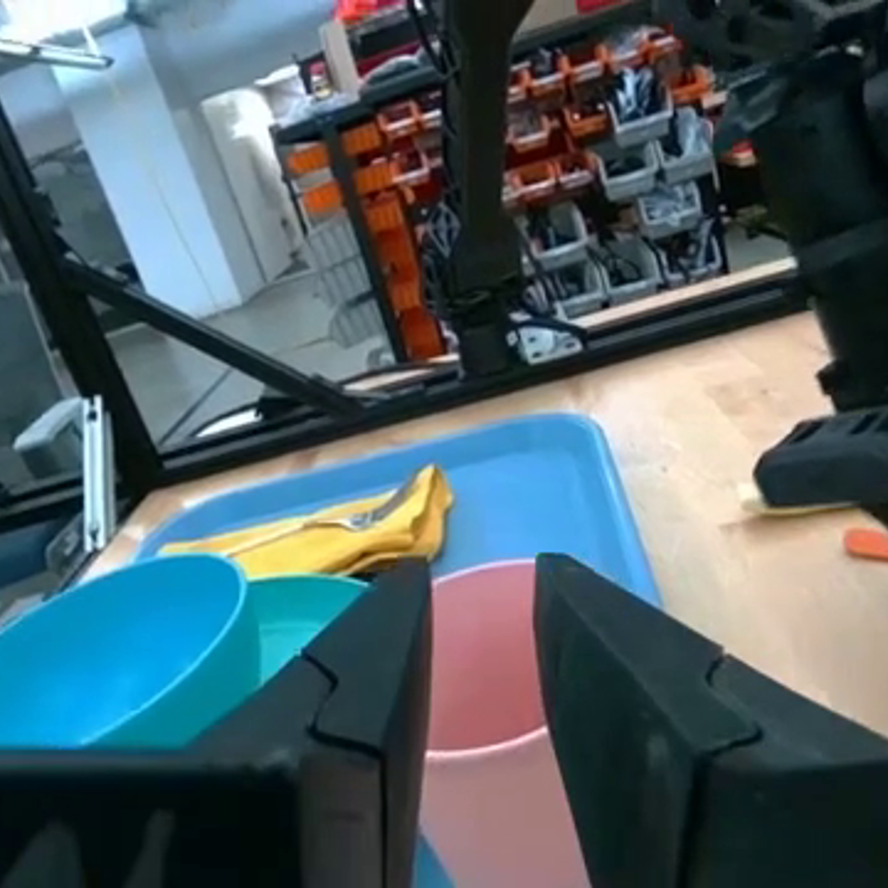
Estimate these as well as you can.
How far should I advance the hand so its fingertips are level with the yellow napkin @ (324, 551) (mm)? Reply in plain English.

The forward offset of the yellow napkin @ (324, 551) from the gripper's fingertips along the gripper's pointing direction is 330mm.

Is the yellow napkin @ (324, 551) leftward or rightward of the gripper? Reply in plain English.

The yellow napkin @ (324, 551) is positioned to the gripper's left.

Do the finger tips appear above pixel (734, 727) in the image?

Yes.

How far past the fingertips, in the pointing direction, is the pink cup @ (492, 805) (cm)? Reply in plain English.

Along where the gripper points, the separation between its tips and the pink cup @ (492, 805) is 4.9cm.

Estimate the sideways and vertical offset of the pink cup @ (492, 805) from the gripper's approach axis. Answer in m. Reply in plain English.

The alignment correction needed for the pink cup @ (492, 805) in the tool frame is 0.011m right and 0.088m down.

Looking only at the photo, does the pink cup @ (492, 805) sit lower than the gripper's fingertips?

Yes.

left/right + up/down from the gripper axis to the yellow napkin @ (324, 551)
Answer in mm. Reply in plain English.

Aligning the claw with the yellow napkin @ (324, 551) in the gripper's frame takes 57mm left and 170mm down.

